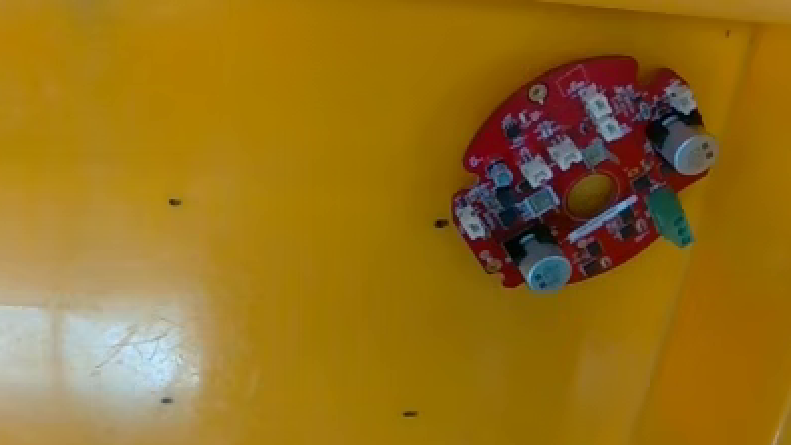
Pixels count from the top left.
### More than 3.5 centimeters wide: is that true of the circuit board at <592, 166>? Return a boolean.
true

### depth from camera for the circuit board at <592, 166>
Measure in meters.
approx. 0.271 meters

